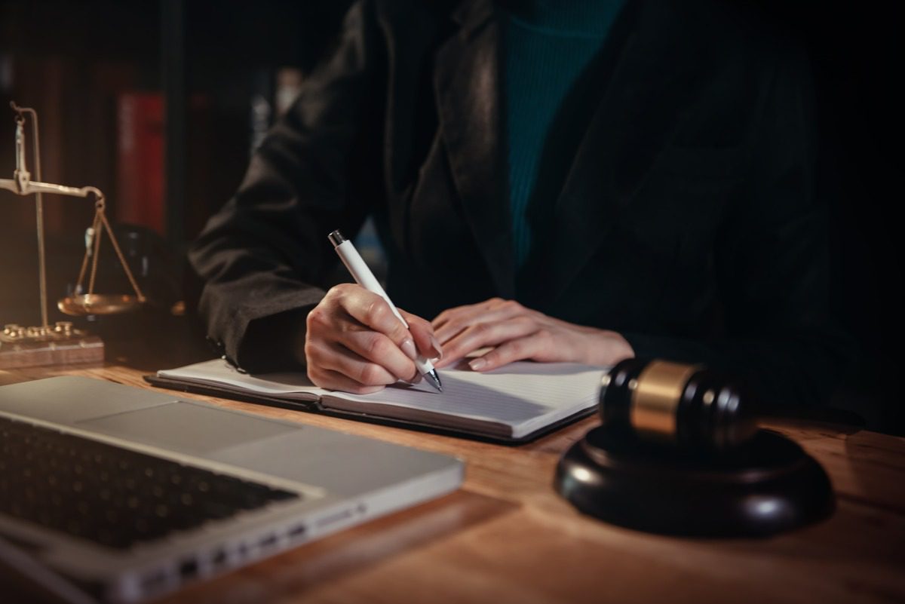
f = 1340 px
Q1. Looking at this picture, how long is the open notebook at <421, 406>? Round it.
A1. My estimate is 0.33m.

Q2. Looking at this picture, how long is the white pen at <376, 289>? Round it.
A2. My estimate is 0.15m.

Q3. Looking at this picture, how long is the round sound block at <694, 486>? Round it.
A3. My estimate is 0.16m.

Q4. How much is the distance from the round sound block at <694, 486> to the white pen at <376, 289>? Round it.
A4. Around 0.36m.

